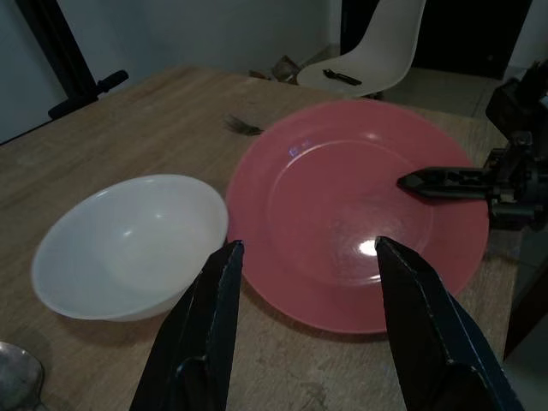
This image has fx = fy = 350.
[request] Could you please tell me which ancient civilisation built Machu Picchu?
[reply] The Inca civilisation
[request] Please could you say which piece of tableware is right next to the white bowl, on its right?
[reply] The reddish-pink plate is right next to the white bowl.
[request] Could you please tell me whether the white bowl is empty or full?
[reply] It is empty.
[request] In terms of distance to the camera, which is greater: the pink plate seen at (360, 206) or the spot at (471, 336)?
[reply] the pink plate seen at (360, 206)
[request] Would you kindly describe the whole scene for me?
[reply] A dimly lit wooden table holds some tableware, including a white bowl, a reddish-pink plate and a fork. Dark gripper fingers reach in from the bottom of the view, and another dark gripper-like device extends over the table from the right. A white chair stands on the floor behind the table.
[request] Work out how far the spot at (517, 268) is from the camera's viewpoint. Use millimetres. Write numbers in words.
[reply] two hundred ninety-eight millimetres
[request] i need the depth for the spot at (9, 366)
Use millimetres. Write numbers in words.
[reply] two hundred fifty-one millimetres
